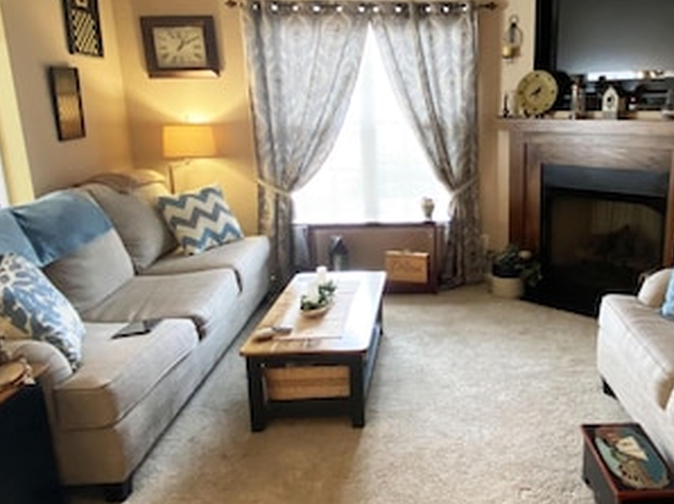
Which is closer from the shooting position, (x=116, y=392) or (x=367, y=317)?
(x=116, y=392)

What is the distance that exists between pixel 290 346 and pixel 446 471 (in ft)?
2.94

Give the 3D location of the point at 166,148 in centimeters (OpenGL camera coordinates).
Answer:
(-113, 74, -453)

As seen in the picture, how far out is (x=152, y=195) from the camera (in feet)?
14.5

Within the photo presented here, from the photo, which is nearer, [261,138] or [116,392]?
[116,392]

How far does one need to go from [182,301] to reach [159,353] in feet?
1.90

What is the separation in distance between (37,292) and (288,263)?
236 cm

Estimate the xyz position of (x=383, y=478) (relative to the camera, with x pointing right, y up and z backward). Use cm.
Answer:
(21, -92, -245)

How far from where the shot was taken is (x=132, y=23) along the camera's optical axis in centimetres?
476

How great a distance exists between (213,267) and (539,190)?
231cm

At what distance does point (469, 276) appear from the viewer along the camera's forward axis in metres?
4.72

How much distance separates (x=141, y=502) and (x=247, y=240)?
220 cm

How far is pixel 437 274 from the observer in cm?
460

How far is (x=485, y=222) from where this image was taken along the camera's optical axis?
186 inches

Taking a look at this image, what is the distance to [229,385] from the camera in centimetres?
337

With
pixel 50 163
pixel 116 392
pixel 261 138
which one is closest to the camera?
pixel 116 392

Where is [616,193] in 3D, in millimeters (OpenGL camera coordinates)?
(1930, 406, -3756)

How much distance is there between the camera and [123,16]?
15.6ft

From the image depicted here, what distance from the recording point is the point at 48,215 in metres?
3.39

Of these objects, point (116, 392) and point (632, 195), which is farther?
point (632, 195)

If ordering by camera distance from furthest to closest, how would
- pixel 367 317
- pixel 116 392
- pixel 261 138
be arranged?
pixel 261 138, pixel 367 317, pixel 116 392

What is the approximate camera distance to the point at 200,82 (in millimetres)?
4772

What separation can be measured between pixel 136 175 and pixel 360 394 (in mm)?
2566
